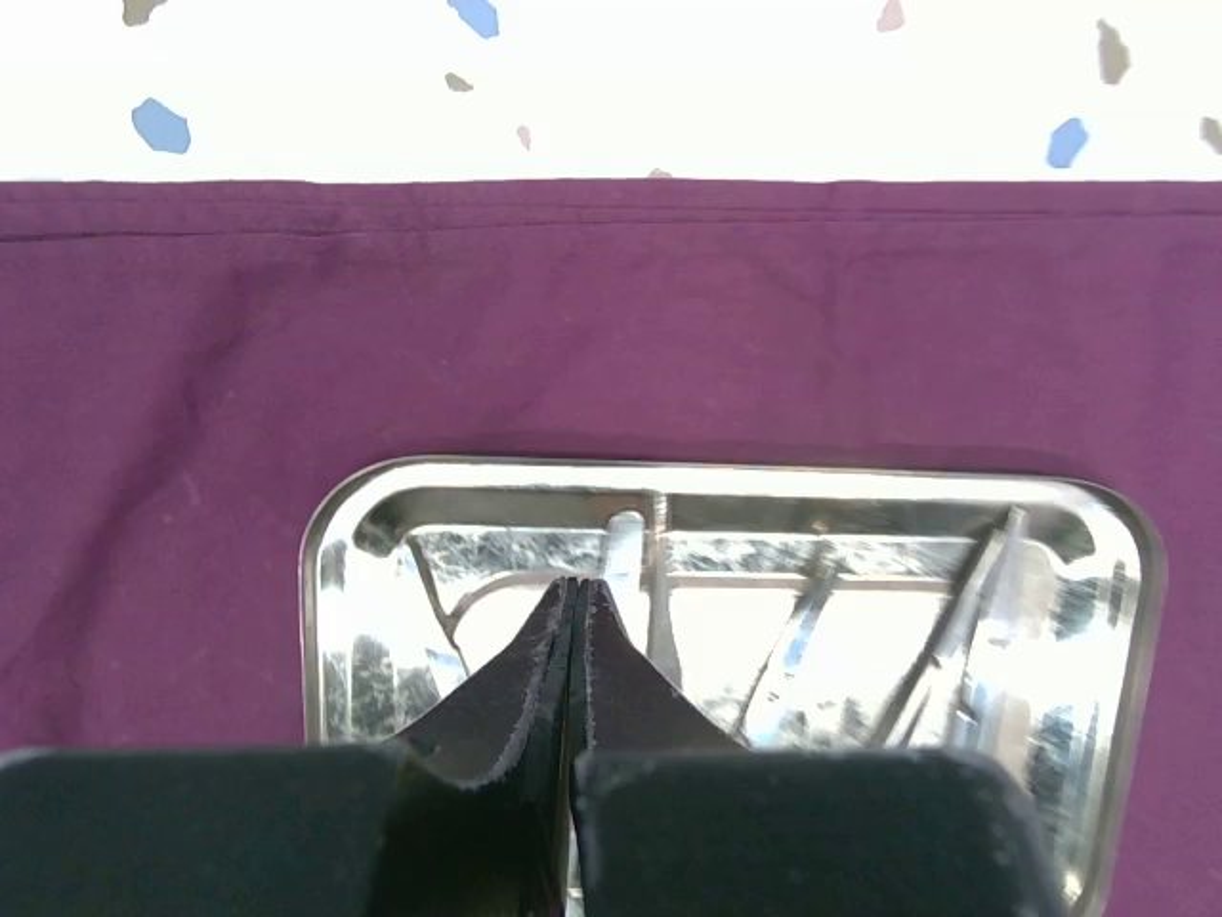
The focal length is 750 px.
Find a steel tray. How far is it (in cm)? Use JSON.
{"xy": [829, 610], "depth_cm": 22.1}
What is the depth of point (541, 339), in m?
0.204
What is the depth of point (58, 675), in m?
0.210
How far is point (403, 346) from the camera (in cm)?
20.2
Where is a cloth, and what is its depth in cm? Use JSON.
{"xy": [218, 348], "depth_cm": 19.9}
